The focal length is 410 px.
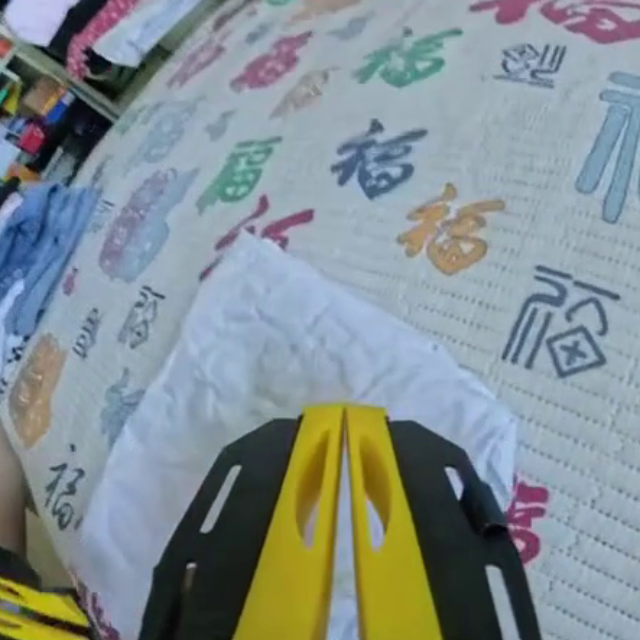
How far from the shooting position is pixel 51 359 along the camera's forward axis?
486 mm

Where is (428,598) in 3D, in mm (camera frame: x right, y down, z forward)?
(18, 46, 56)

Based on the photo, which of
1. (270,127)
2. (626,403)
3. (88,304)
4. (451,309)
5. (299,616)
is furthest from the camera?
(88,304)

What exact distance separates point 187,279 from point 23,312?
15.67 inches

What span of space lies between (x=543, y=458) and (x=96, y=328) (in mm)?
455

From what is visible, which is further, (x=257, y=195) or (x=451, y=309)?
(x=257, y=195)

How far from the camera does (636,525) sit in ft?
0.421

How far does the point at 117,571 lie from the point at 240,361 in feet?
0.692

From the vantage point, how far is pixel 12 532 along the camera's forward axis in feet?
1.511

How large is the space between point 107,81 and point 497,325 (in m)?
2.343

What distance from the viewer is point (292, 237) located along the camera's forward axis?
0.305 meters

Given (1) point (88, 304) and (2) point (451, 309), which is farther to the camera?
(1) point (88, 304)

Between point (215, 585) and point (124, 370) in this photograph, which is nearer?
point (215, 585)

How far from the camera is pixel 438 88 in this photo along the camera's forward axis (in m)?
0.297

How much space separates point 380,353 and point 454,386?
0.152 ft

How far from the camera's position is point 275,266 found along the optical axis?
0.947 feet

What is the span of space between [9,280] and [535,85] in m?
0.706

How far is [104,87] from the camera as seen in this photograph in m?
1.782

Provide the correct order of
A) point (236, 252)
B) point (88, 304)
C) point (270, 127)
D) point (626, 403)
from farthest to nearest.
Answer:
point (88, 304), point (270, 127), point (236, 252), point (626, 403)

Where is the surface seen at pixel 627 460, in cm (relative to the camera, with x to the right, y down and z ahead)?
(13.8, 5.5, 14.2)

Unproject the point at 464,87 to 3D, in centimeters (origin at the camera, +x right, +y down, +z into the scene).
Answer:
(10.7, -18.5, 28.4)

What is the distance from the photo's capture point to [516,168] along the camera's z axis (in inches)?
9.17

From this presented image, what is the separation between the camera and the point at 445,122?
278 mm
